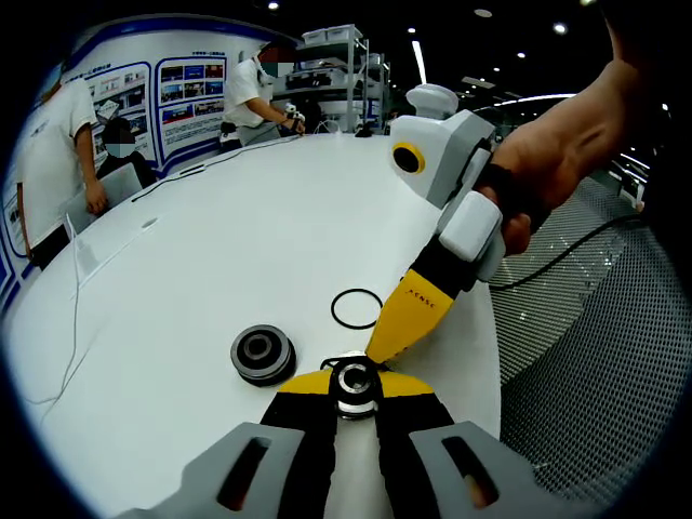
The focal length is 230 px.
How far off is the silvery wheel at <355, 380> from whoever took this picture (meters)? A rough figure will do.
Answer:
About 0.12 meters from the camera.
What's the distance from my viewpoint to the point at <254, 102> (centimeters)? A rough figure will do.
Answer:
Around 105 centimeters.
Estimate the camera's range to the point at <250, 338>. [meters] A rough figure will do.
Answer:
Its depth is about 0.14 meters.
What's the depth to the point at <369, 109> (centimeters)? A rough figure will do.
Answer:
Close to 279 centimeters.
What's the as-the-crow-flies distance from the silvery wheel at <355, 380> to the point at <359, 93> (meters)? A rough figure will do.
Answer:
Best guess: 3.17 meters.
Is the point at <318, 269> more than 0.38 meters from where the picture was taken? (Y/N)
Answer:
N
